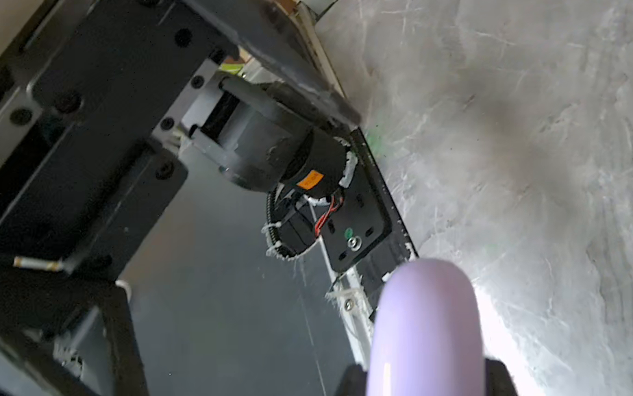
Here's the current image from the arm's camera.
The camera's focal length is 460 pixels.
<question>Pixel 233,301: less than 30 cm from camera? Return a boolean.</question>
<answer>False</answer>
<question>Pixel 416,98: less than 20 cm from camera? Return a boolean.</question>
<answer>False</answer>
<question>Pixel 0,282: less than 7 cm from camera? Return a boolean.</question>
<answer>False</answer>
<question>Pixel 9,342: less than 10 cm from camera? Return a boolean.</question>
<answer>False</answer>
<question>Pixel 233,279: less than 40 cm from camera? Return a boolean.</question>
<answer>False</answer>
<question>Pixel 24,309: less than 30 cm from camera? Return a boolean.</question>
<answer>True</answer>
